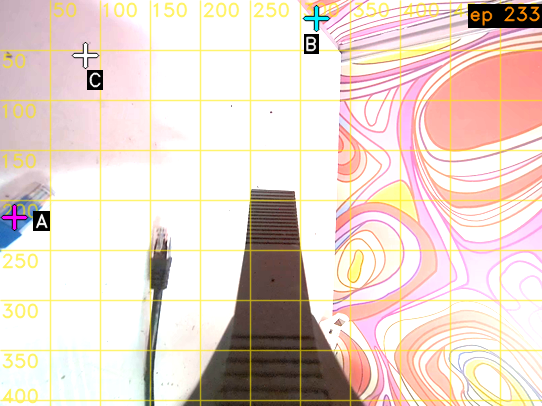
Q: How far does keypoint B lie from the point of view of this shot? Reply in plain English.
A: Seen from the camera, keypoint B lies at a depth of 415 mm.
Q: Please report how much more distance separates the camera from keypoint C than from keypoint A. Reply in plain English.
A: Taking keypoint A as the reference, keypoint C is farther away by 24 mm.
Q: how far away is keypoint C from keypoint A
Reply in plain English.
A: The distance of keypoint A from keypoint C is about 90 mm.
